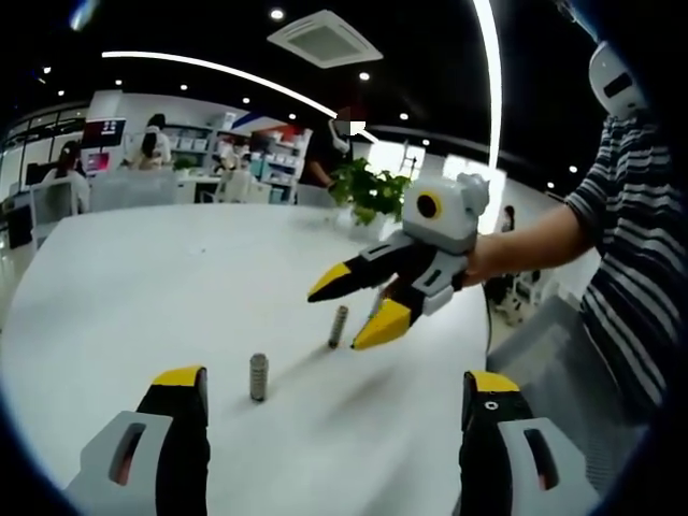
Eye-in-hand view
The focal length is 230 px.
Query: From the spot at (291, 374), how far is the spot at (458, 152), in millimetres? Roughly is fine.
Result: The distance from the spot at (291, 374) to the spot at (458, 152) is 5531 mm.
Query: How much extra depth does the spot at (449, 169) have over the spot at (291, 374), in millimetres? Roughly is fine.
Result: Along the depth axis, the spot at (449, 169) lies beyond the spot at (291, 374) by 4176 mm.
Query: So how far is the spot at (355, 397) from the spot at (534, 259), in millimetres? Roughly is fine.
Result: The distance separating the spot at (355, 397) and the spot at (534, 259) is roughly 288 mm.
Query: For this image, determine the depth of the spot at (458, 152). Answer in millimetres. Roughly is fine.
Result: The picture puts the spot at (458, 152) at a depth of 4184 mm.
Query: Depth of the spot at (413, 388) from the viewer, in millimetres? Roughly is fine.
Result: The distance between the camera and the spot at (413, 388) comes out to 238 mm.
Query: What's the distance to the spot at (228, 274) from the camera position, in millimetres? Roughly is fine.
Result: The range from the camera to the spot at (228, 274) is 392 mm.
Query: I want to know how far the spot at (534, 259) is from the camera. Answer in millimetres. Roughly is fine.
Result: In this image, the depth of the spot at (534, 259) is roughly 223 mm.
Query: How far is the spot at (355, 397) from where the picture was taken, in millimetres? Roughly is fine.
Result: The camera sees the spot at (355, 397) at a depth of 213 mm.
